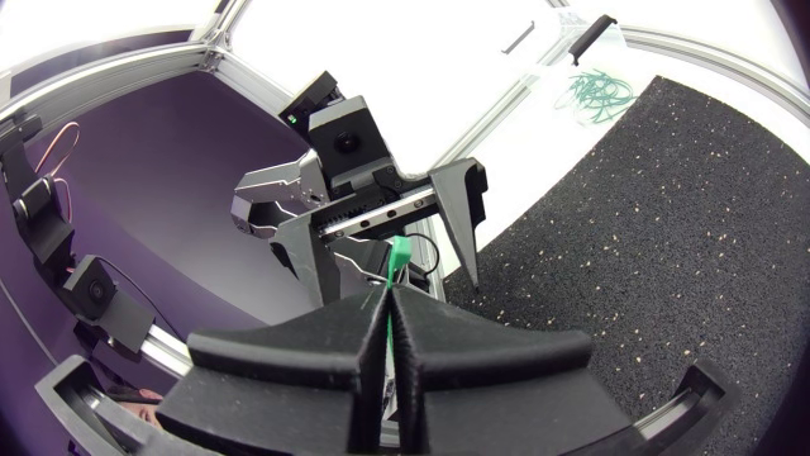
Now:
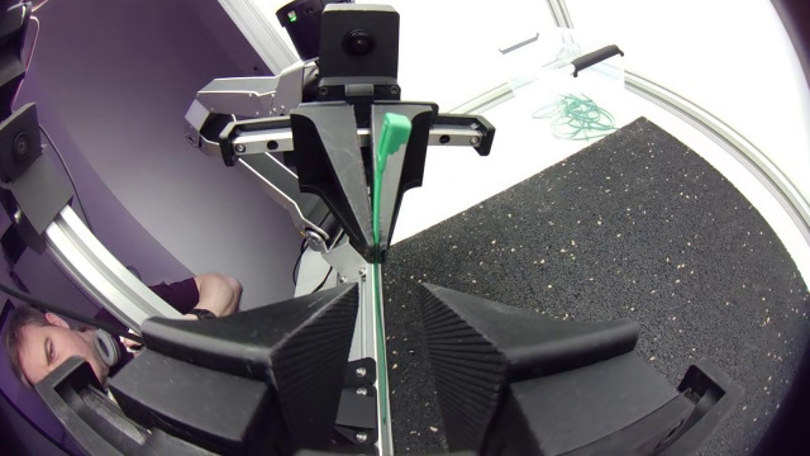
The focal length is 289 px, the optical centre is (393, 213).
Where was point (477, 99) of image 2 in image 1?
[500, 103]
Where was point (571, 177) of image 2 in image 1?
[603, 166]
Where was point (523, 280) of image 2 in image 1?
[572, 286]
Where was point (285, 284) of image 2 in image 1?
hidden
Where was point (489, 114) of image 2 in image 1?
[512, 118]
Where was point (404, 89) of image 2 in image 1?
[427, 115]
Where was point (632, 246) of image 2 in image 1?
[671, 227]
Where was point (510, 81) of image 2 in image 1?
[522, 78]
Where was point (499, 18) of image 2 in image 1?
[492, 16]
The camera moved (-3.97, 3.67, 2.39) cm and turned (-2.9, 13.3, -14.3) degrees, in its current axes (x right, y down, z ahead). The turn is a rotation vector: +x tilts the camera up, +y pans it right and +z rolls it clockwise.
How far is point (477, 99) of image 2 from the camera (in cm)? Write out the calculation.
Same point in image 1: (500, 103)
Lens distortion: too large to triangulate
Estimated depth ≈ 71.6 cm
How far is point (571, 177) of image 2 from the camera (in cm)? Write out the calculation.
Same point in image 1: (603, 166)
Lens distortion: too large to triangulate
Estimated depth ≈ 39.7 cm
